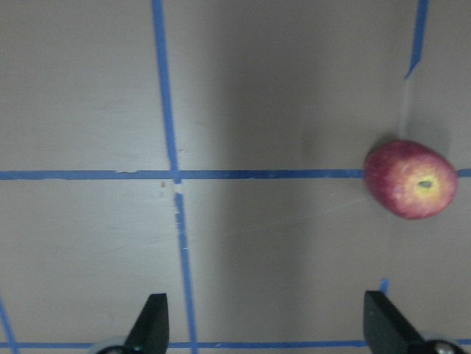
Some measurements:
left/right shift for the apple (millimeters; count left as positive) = -142
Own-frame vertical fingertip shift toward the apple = up
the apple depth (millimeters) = 307
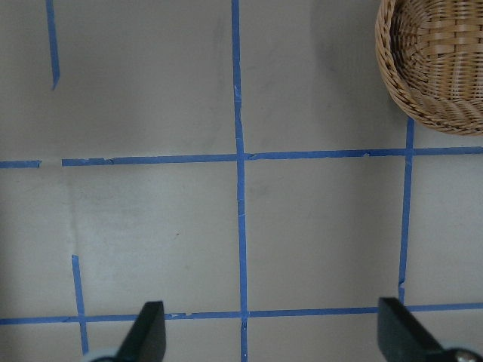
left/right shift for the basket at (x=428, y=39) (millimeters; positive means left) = -226
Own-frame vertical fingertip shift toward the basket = up
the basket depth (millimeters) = 451
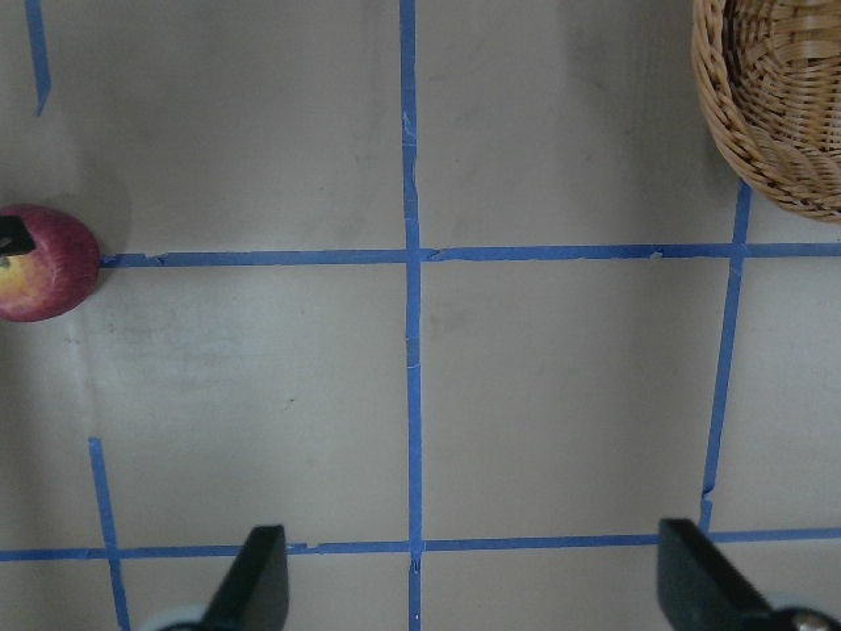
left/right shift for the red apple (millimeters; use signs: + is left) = 244
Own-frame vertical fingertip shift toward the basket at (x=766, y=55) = up
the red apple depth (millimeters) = 374
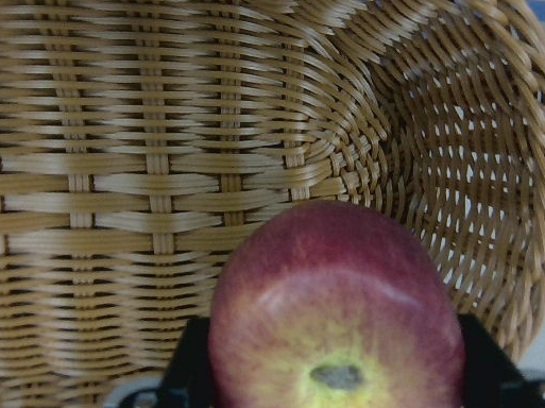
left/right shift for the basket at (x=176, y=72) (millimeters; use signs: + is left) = 59
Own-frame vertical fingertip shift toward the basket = up
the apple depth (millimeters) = 117
